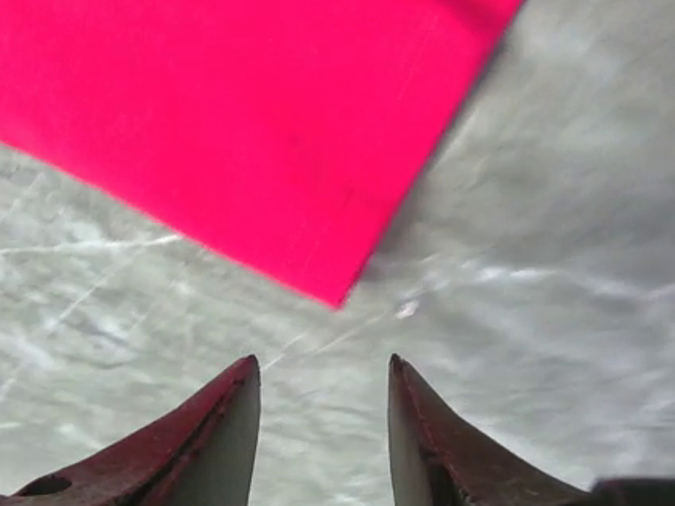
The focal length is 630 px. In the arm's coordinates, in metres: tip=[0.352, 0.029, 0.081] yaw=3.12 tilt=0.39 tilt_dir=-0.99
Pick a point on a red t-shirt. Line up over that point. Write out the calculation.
Red t-shirt: at (339, 258)
Where the gripper would land: (374, 250)
Error right in the image: about -0.012 m
Error up in the image: about -0.004 m
Image right, in the arm's axes = (cos(yaw), sin(yaw)) = (cos(3.12), sin(3.12)) = (-1.000, 0.022)
Image up, in the arm's axes = (-sin(yaw), cos(yaw)) = (-0.022, -1.000)
Move = error right * image right + error up * image up = -0.012 * (-1.000, 0.022) + (-0.004) * (-0.022, -1.000) = (0.012, 0.004) m
Target = tip + move = (0.352, 0.029) + (0.012, 0.004) = (0.364, 0.033) m
Length of the move = sqrt(0.012^2 + 0.004^2) = 0.013 m
Lined up before the move (within 0.02 m)? 0.013 < 0.02, so yes
